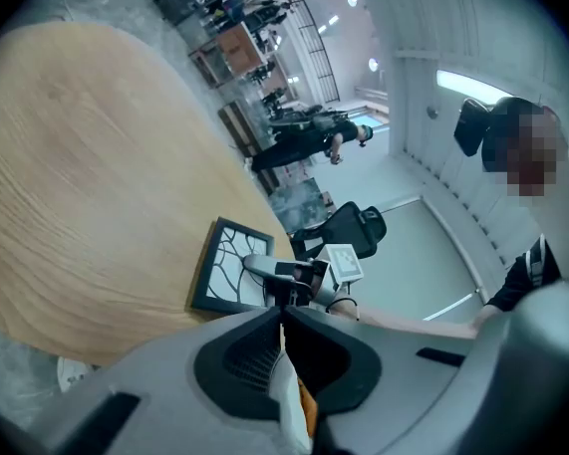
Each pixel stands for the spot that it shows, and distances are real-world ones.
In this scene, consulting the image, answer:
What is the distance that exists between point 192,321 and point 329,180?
10.002ft

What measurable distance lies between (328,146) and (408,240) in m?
1.752

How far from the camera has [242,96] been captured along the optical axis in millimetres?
1780

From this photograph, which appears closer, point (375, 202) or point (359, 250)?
point (359, 250)

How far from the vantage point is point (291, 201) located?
2.125 metres

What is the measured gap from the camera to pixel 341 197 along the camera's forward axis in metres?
2.580

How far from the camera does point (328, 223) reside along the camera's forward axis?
1332mm

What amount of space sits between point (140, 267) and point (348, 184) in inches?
117.81

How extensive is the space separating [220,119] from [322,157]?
2200 millimetres

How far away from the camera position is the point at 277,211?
2.120 metres

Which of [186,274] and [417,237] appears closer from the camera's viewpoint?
[186,274]

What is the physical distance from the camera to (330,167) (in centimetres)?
299.5

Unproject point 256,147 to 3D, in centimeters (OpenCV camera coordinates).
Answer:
(-40.4, -119.2, 208.7)

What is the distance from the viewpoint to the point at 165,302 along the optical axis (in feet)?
0.410

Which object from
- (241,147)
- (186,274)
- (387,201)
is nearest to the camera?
(186,274)

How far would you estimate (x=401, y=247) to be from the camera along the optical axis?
190.0cm

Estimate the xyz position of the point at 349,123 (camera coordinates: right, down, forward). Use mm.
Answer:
(719, -1146, 1432)

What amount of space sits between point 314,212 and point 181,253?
2.044 meters

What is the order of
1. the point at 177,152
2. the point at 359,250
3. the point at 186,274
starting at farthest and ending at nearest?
the point at 359,250, the point at 177,152, the point at 186,274

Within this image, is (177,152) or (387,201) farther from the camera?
(387,201)

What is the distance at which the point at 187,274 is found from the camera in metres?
0.166

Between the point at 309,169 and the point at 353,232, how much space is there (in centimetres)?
238.5

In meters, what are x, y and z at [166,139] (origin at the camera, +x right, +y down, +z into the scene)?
(-0.175, -0.135, 0.174)
